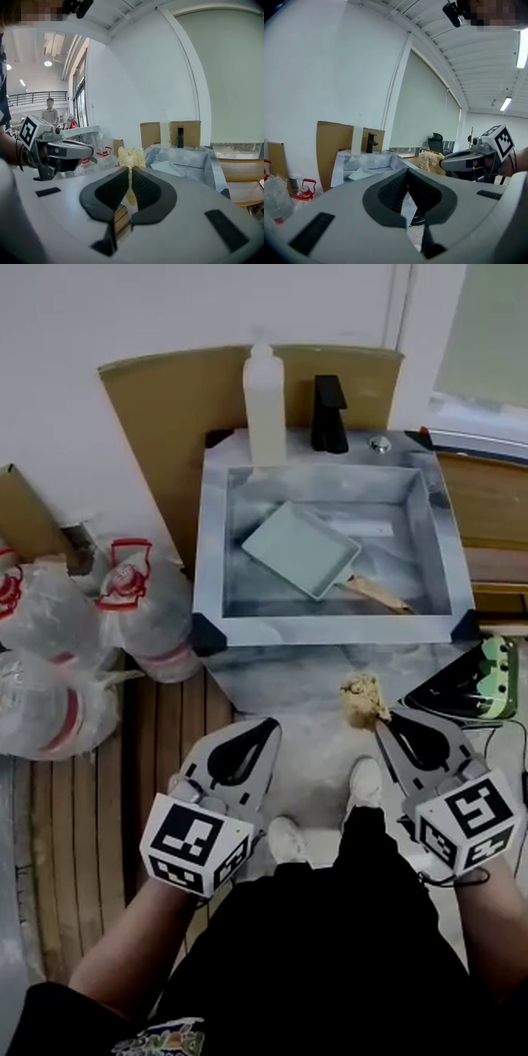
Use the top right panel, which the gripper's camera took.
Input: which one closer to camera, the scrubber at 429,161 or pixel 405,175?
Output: Pixel 405,175
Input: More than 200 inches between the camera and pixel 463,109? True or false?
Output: False
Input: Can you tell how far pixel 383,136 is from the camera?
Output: ~81.1 centimetres
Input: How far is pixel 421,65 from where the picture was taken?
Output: ~127.4 centimetres
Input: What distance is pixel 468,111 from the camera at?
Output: ~310.0 centimetres
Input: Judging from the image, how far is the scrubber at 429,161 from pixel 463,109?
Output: ~452.6 centimetres
